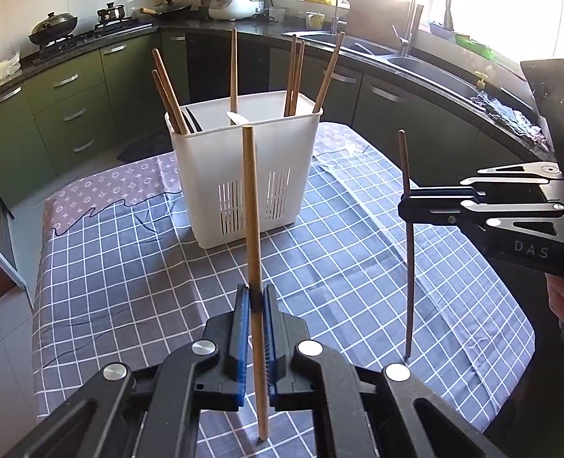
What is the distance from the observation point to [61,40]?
0.997 metres

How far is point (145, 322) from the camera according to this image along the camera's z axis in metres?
0.256

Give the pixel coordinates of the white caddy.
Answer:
(211, 165)

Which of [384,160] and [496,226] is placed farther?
[384,160]

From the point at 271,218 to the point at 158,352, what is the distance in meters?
0.198

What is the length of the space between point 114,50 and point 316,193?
152.8 centimetres

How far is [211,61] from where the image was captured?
1.182m

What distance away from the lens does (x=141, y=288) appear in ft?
0.926

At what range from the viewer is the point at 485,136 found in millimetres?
614

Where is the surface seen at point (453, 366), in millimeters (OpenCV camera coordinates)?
(200, 156, 249)

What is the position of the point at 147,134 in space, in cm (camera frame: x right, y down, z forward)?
(-91.8, -66.0, 170.6)

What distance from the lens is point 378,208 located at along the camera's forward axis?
407 mm

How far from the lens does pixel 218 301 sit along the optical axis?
0.285 meters

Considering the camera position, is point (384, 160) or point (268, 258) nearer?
point (268, 258)

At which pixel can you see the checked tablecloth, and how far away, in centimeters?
[147, 272], 29.7 centimeters

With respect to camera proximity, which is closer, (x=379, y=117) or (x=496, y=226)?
(x=496, y=226)

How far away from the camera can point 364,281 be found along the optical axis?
0.319m

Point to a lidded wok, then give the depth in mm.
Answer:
(53, 27), 826 mm

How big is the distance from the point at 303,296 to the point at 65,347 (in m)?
0.273

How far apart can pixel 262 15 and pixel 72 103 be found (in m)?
1.212
